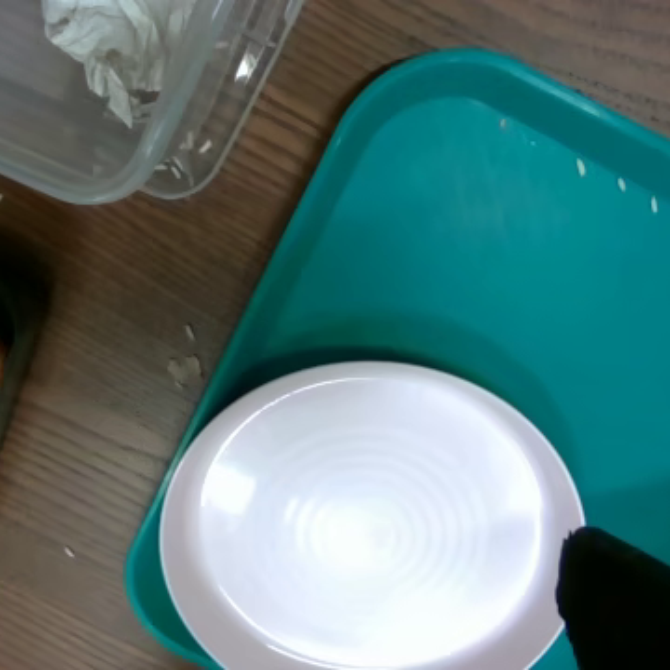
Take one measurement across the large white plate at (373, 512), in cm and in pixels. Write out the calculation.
True size: about 19.0 cm
Edge pixels: (162, 516), (583, 516)
Size in pixels = 583 - 162 = 421 px
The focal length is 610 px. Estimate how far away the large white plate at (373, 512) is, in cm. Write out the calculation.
Depth = focal length * true size / size in pixels = 610 * 19.0 / 421 = 27.5 cm
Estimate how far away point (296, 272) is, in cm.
25.9
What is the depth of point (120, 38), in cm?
19.8
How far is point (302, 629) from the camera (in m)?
0.31
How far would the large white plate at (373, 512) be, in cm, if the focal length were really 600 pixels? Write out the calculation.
Depth = focal length * true size / size in pixels = 600 * 19.0 / 421 = 27.1 cm
